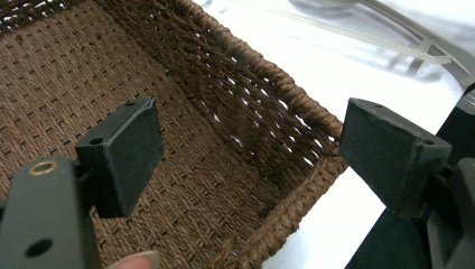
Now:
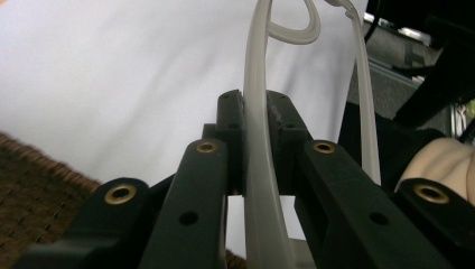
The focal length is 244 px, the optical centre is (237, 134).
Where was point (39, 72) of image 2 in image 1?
out of view
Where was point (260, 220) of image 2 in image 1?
moved
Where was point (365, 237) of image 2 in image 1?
on the gripper
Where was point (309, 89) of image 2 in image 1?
[421, 63]
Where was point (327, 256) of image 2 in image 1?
on the gripper
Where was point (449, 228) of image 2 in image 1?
on the gripper
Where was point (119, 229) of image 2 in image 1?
on the gripper
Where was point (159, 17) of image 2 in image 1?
out of view
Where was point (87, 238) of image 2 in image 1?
on the gripper
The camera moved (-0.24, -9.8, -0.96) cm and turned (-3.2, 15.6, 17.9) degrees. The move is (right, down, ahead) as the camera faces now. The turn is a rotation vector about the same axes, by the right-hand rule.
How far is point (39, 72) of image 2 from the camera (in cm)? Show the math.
Match in image 1: out of view, so can't triangulate
Depth: about 29.9 cm
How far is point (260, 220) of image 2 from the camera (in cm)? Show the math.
Match in image 1: it moved, so can't triangulate
Depth: about 7.3 cm
